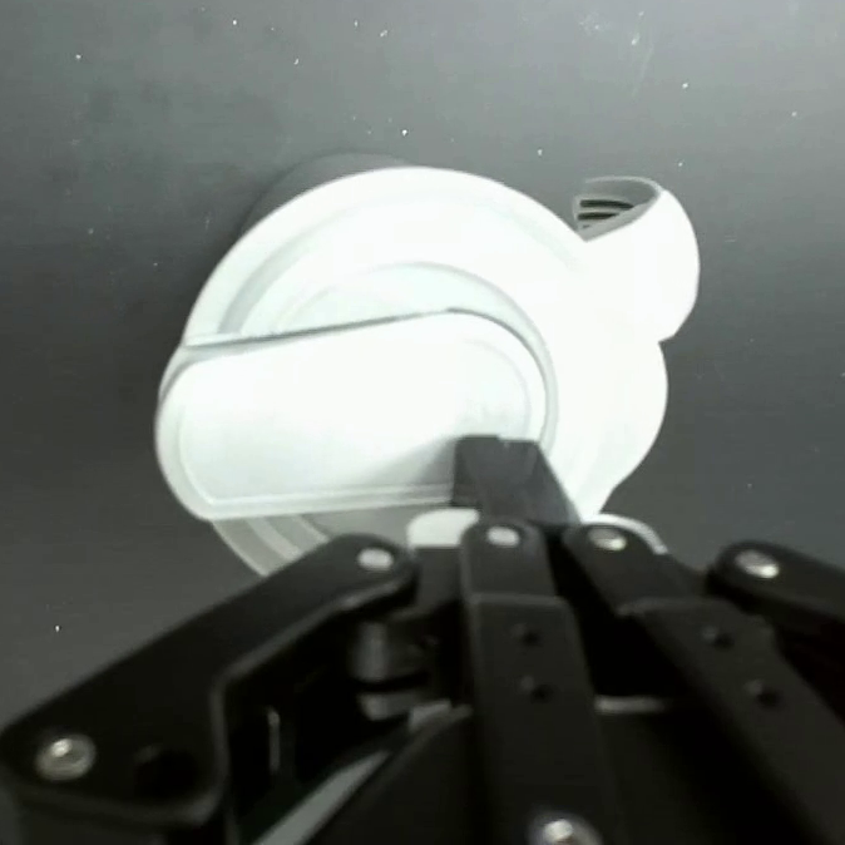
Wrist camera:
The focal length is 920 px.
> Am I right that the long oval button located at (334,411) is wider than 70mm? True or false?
false
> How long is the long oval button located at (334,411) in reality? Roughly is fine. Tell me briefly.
Best guess, 73mm.
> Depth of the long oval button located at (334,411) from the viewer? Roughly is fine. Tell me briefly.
About 170mm from the camera.
